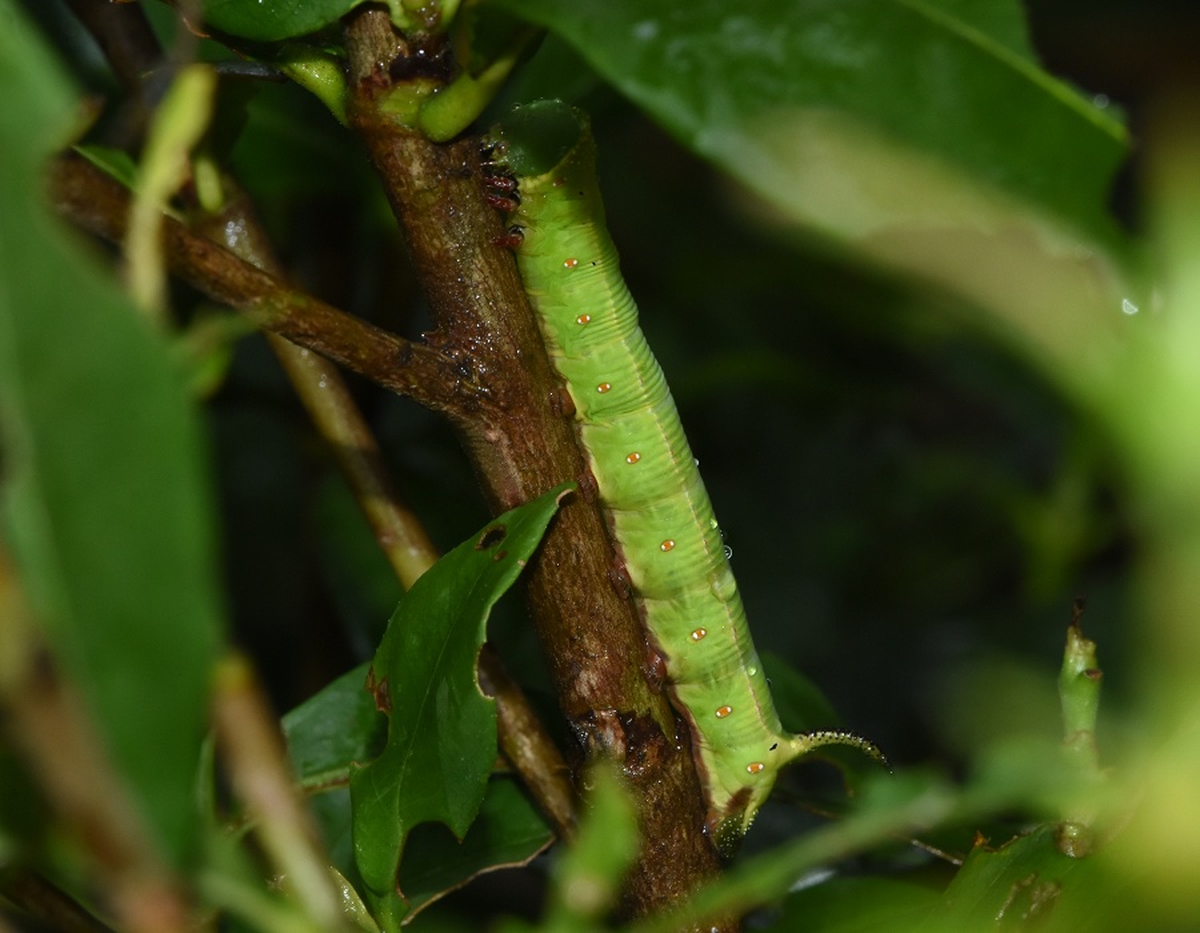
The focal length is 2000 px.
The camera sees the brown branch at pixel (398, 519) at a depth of 6.0 in.
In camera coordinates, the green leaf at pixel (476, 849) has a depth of 5.9 in.
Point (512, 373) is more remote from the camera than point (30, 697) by 1.6 in.
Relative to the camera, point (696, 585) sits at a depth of 6.3 in.
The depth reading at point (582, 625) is 5.1 in.
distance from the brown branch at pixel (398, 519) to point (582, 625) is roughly 1.1 in
